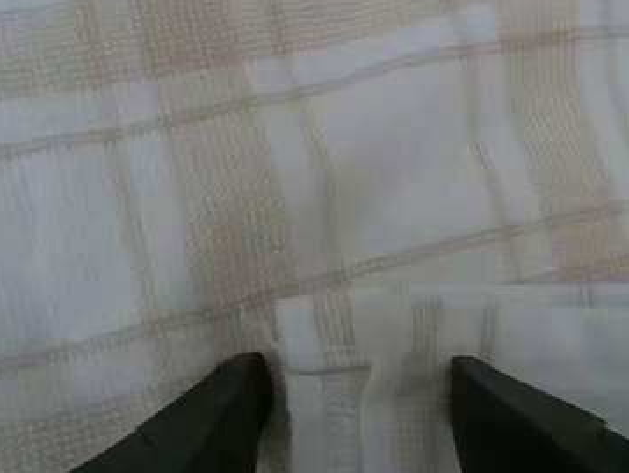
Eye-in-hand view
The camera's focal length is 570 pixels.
left or right the plaid cloth at pixel (71, 159): Left
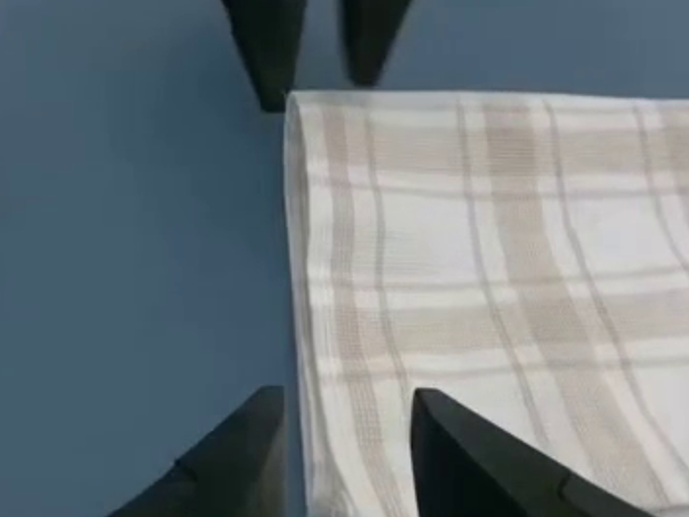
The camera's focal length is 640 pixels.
left or right the plaid cloth at pixel (615, 265): Right
